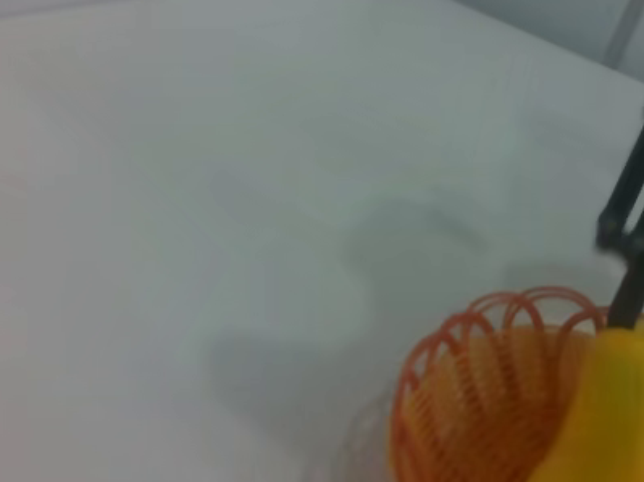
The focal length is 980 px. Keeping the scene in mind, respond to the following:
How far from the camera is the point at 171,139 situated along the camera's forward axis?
51.8 centimetres

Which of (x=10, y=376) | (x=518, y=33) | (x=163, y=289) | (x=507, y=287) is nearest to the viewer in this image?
(x=10, y=376)

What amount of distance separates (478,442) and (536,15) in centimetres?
67.2

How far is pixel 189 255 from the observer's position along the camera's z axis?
425mm

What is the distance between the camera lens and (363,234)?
48.4 cm

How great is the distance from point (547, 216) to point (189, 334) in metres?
0.265

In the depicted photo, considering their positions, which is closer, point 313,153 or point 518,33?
point 313,153

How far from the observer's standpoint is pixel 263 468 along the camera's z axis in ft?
1.066

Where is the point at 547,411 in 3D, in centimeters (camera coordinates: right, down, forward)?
(8.4, 6.4, 36.7)

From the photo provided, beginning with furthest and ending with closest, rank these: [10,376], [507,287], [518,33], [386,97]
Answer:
[518,33], [386,97], [507,287], [10,376]

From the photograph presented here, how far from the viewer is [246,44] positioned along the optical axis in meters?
0.677

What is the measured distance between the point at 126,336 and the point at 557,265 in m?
0.247

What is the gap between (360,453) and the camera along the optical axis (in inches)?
13.56

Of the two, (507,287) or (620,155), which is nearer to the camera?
(507,287)

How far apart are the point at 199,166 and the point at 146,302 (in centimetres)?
12.8

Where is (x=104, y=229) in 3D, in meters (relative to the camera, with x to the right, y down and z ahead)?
(-0.094, -0.005, 0.424)

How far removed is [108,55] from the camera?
59.3cm

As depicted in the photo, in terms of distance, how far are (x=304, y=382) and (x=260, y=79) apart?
303mm

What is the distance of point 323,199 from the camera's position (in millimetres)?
507

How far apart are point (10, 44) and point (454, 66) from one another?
1.131 ft

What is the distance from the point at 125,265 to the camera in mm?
405

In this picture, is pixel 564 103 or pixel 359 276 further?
pixel 564 103

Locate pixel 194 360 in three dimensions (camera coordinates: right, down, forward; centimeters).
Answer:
(-4.7, 4.4, 36.5)
